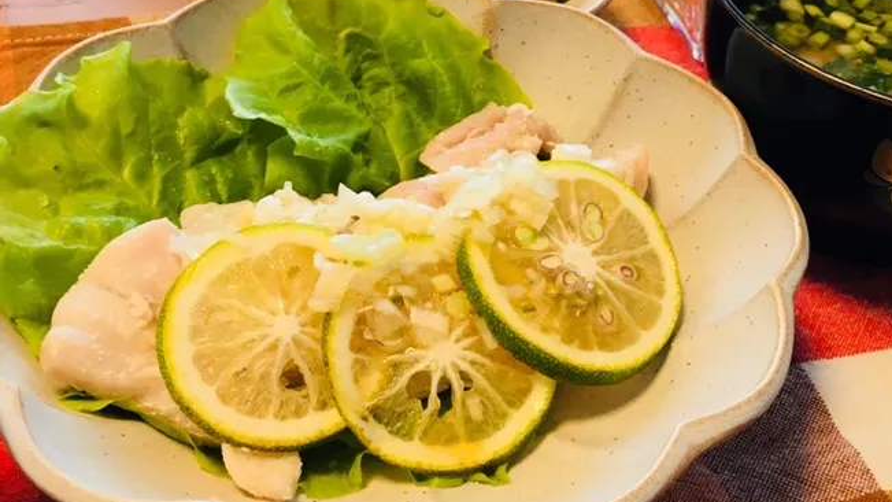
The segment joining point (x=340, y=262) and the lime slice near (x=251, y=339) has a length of 1.0 inches.
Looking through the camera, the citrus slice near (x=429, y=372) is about 13.6 inches away.
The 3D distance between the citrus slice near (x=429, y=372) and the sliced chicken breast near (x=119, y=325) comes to 2.7 inches.
